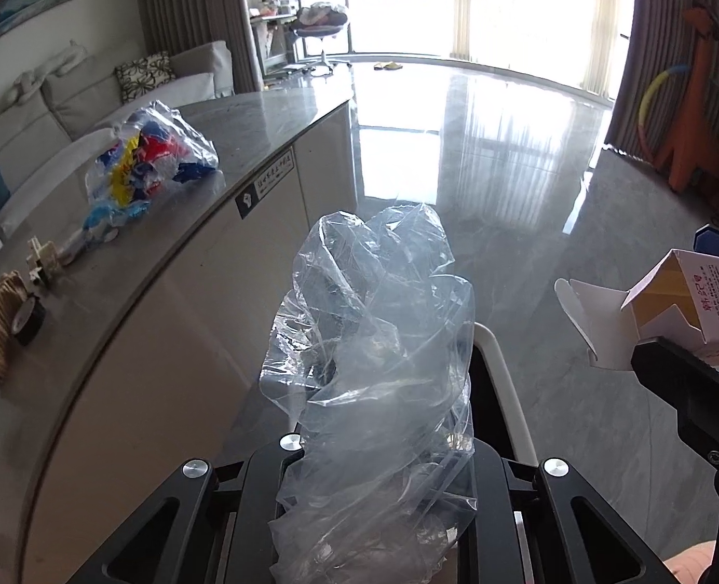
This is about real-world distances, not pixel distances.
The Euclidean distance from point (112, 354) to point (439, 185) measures 1.039 m.
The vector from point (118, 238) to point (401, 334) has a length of 0.313 m.
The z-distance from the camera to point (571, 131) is 1.504 m.
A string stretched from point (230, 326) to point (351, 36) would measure 3.987 m.
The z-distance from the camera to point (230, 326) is 0.335 m.
